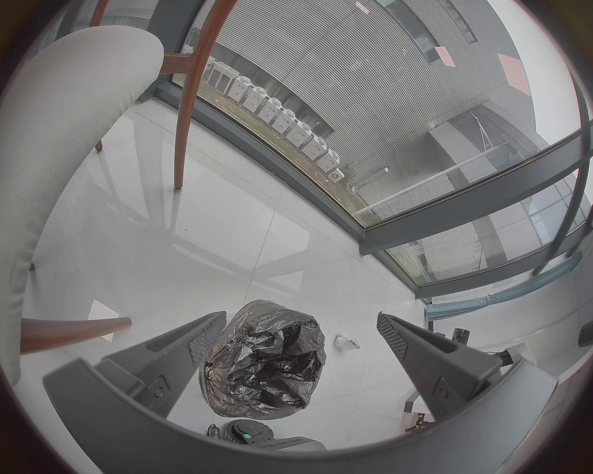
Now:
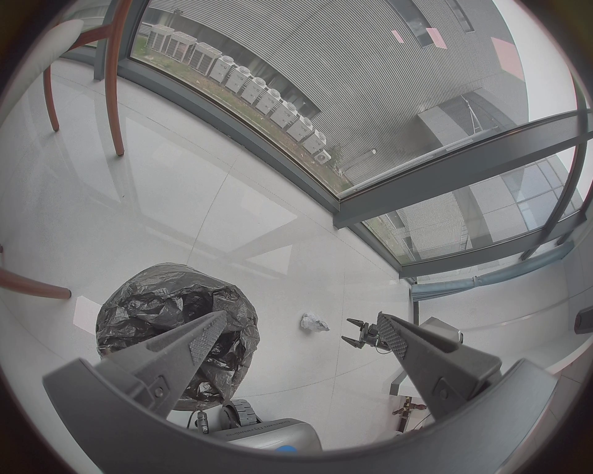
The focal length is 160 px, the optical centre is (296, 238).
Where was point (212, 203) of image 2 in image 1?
[262, 237]
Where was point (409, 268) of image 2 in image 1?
[425, 289]
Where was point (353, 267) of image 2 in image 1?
[375, 290]
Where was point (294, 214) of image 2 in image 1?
[327, 243]
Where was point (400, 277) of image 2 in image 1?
[416, 297]
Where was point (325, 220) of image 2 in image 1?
[351, 247]
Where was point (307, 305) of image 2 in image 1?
[340, 326]
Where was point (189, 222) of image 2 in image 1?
[244, 255]
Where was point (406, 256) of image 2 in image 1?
[421, 277]
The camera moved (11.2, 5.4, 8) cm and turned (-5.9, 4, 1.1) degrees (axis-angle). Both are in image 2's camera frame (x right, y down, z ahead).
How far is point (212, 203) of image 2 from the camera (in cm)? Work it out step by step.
In image 1: (262, 237)
Lens distortion: too large to triangulate
Depth ≈ 48.4 cm
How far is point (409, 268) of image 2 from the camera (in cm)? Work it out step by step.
In image 1: (425, 289)
Lens distortion: too large to triangulate
Depth ≈ 161.9 cm
